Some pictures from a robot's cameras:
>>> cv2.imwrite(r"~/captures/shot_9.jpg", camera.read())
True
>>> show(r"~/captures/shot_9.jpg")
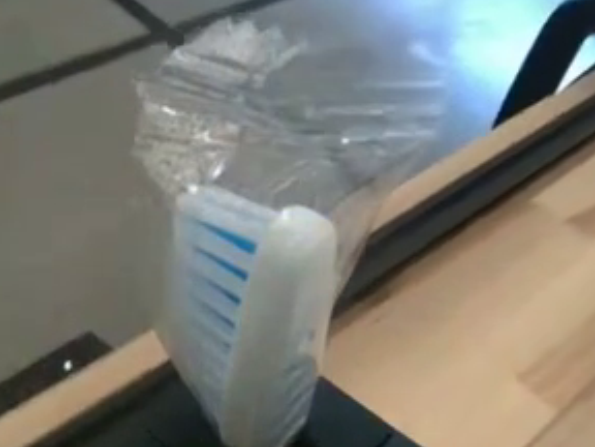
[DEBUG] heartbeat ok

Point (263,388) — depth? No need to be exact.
Approximately 8 centimeters
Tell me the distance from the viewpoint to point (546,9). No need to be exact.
Approximately 267 centimeters
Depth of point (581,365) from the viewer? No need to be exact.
Approximately 33 centimeters
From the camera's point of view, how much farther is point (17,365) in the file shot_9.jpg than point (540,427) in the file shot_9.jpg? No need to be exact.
Approximately 94 centimeters
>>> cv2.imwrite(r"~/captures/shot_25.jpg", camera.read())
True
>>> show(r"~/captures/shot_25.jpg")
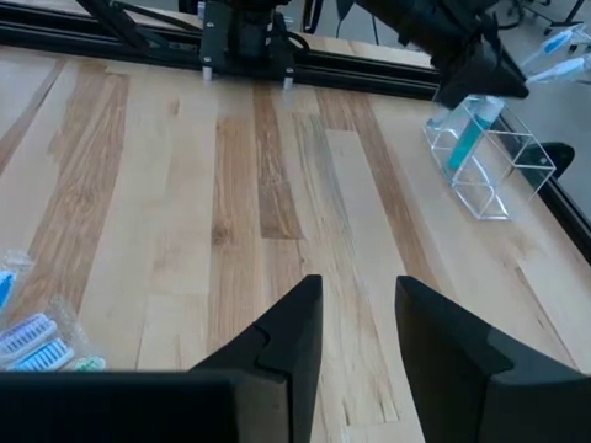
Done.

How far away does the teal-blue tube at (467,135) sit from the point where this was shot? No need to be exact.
Approximately 46 centimeters
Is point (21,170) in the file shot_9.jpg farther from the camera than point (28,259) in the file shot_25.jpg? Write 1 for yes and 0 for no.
1
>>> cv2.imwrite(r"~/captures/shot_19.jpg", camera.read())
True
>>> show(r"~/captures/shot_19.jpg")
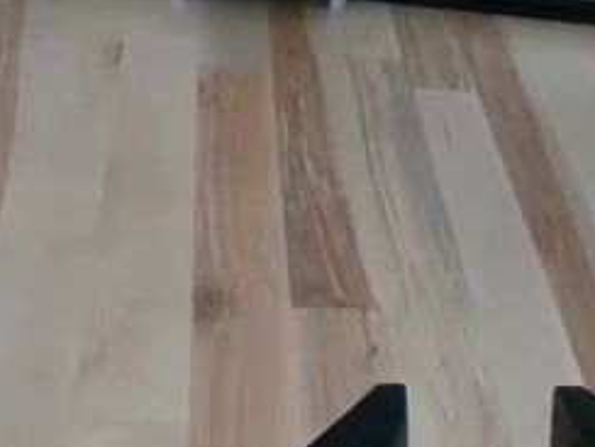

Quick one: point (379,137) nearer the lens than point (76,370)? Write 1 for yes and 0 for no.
0
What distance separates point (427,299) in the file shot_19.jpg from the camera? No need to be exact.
Approximately 37 centimeters
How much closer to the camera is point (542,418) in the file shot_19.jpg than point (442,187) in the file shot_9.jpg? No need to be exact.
5 centimeters
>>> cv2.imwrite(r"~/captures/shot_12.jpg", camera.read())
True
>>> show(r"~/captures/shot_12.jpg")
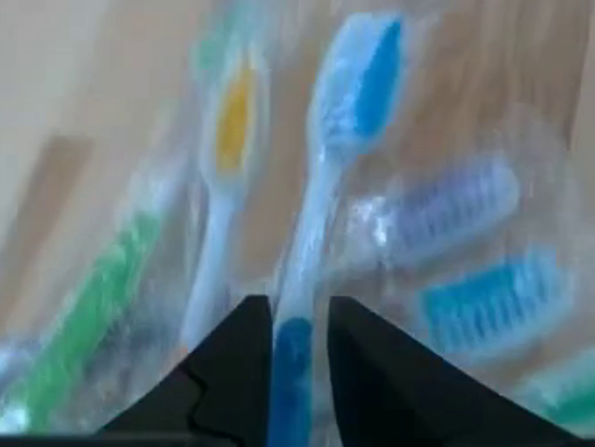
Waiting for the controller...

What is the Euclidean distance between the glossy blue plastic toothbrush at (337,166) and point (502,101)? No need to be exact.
Approximately 4 centimeters
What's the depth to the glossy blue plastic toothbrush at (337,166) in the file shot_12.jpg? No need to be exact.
Approximately 14 centimeters
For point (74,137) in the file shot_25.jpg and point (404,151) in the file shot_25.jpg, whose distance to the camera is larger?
Point (404,151) in the file shot_25.jpg
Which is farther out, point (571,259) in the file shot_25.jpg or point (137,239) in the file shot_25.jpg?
Point (571,259) in the file shot_25.jpg
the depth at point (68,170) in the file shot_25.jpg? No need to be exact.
Approximately 38 centimeters
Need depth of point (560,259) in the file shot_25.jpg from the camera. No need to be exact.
Approximately 41 centimeters
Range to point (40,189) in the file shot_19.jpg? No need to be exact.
Approximately 40 centimeters
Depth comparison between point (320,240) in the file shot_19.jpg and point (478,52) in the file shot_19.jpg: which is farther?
Point (478,52) in the file shot_19.jpg
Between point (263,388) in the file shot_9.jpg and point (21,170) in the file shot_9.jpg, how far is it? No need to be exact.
Approximately 171 centimeters
